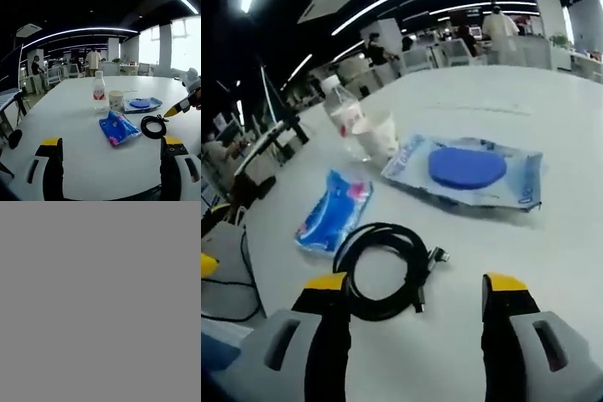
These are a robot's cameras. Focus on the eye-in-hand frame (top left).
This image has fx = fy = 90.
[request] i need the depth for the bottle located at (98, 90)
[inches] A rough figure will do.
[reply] 14 in
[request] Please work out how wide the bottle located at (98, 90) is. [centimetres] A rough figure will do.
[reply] 5 cm
